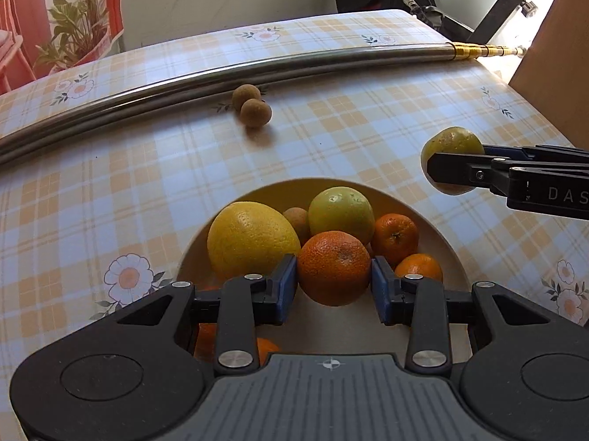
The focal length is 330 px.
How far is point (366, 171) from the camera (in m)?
0.29
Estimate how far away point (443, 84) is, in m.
0.42
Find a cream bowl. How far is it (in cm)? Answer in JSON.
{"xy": [448, 252], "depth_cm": 22.2}
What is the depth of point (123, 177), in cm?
24.1
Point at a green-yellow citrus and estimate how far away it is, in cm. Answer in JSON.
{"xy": [341, 213], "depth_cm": 20.6}
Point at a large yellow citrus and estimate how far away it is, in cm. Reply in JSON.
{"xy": [250, 236], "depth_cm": 17.2}
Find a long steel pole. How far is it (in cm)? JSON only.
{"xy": [250, 74], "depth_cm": 32.2}
